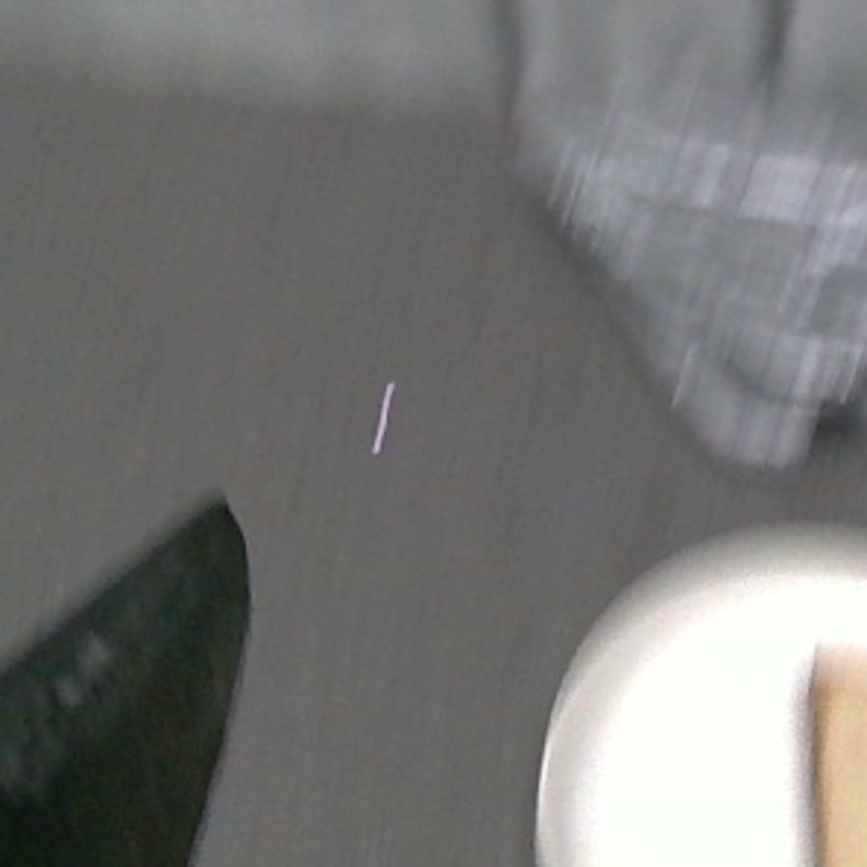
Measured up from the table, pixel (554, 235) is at 0.0 cm.
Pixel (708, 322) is 3.7 cm above the table.
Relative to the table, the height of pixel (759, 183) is 3.3 cm.
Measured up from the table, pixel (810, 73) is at 4.3 cm.
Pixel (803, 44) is 6.0 cm above the table.
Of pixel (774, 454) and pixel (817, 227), pixel (817, 227) is higher.
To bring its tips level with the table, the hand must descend 26.7 cm.
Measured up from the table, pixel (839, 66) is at 4.9 cm.
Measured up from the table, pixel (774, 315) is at 4.6 cm.
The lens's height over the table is 34.5 cm.
